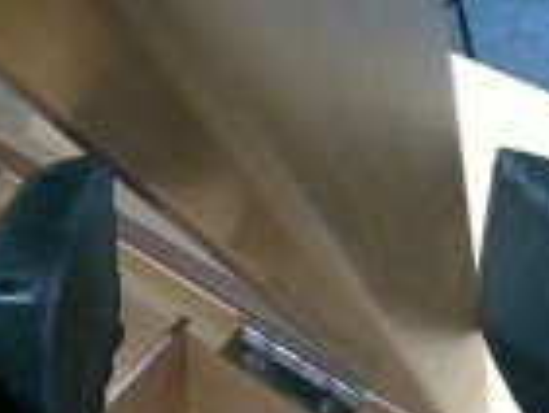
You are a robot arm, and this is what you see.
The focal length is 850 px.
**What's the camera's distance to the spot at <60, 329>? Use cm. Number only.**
7.6

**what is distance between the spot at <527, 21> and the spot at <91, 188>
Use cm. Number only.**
158.5

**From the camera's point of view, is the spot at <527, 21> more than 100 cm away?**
yes

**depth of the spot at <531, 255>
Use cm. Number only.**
9.6

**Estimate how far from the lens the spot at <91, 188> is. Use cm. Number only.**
9.4

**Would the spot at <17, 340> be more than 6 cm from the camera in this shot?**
yes

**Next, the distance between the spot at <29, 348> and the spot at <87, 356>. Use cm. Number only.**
1.4

